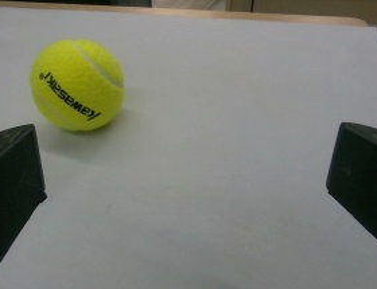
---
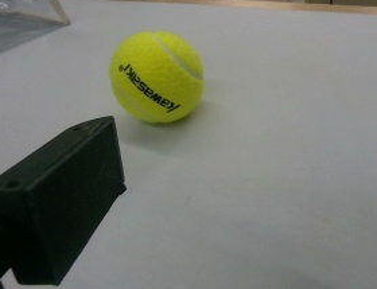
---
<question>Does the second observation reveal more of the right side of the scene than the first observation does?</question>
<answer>no</answer>
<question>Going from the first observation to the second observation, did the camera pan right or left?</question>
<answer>left</answer>
